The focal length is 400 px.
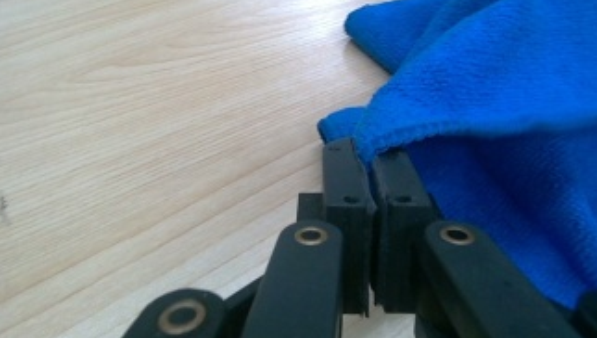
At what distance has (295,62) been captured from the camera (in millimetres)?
218

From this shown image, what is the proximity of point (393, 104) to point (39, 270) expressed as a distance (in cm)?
14.4

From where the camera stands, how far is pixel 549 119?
13.1cm

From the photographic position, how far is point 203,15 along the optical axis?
0.799 feet

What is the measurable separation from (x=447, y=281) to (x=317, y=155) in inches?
4.91

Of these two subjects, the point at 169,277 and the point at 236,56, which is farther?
the point at 236,56

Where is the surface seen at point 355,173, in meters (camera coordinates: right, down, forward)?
(0.013, 0.001, 0.092)

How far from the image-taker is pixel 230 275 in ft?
0.504

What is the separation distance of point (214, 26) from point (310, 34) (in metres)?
0.058

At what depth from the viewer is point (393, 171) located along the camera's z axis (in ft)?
0.296

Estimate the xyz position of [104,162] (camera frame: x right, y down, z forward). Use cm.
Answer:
(-8.7, -0.3, 18.5)

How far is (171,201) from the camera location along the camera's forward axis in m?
0.172

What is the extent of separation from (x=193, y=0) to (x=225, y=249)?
170 mm

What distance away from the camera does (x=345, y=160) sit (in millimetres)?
98

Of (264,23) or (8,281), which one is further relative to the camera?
(264,23)

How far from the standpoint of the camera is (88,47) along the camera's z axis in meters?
0.230

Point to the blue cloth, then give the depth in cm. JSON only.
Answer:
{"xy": [558, 112], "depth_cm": 13.1}

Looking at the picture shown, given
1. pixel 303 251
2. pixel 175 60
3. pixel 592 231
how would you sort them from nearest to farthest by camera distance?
pixel 303 251
pixel 592 231
pixel 175 60

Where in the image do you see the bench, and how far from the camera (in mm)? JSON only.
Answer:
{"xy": [114, 65], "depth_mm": 220}
